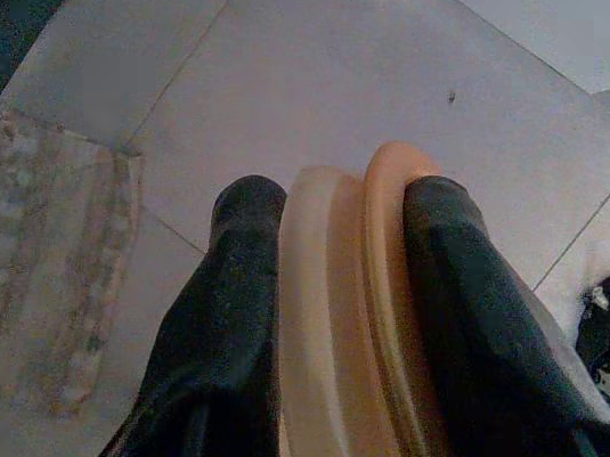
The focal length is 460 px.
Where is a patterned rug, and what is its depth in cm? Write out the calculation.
Pixel: (17, 264)
Opposite edges: (30, 410), (41, 121)
Size in pixels = sqrt((41 - 30)**2 + (410 - 121)**2) = 289 px
Actual size ~ 40.2 cm
Distance = focal length * actual size / size in pixels = 460 * 40.2 / 289 = 64.0 cm
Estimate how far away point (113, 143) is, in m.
0.637
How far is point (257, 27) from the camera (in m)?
0.631
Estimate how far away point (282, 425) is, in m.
0.066
